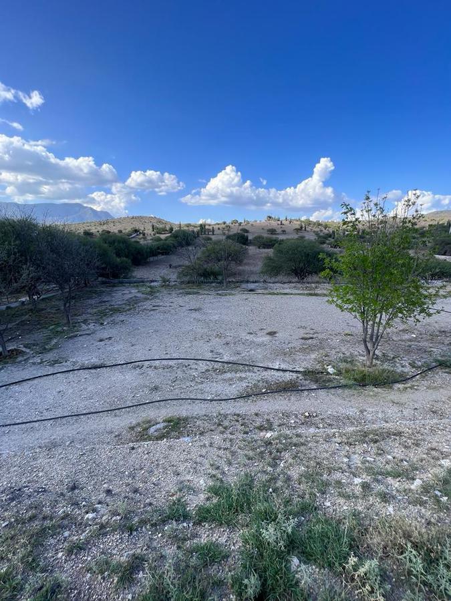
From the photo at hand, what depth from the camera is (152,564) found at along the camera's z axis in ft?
7.73

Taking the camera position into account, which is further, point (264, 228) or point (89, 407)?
point (264, 228)

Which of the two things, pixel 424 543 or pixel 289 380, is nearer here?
pixel 424 543

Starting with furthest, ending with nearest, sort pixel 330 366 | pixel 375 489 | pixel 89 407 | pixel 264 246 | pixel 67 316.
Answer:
pixel 264 246, pixel 67 316, pixel 330 366, pixel 89 407, pixel 375 489

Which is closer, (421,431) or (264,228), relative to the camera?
(421,431)

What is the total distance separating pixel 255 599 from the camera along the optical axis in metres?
2.14

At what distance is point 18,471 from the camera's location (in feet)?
12.1

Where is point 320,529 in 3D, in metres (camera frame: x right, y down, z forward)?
(0.89, 2.16, 2.54)

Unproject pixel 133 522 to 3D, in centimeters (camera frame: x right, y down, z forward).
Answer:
(-94, 229, 278)

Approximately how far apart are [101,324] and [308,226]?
5437 cm

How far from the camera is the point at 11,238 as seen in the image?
12.5 metres

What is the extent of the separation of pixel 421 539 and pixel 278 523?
1264 mm

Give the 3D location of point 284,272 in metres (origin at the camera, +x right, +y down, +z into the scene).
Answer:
(5.06, -2.36, 22.95)

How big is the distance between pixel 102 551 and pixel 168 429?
2.08 metres

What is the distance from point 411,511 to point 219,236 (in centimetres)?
4460

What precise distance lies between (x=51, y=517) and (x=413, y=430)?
4.99 meters

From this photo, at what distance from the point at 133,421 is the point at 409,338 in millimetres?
8822

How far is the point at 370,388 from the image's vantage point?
5.73m

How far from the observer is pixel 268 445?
3.99 meters

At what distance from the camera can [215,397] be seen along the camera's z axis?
18.2ft

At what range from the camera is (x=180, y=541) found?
8.41 ft

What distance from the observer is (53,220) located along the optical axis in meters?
16.7

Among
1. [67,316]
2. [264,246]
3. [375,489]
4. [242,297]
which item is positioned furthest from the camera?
[264,246]
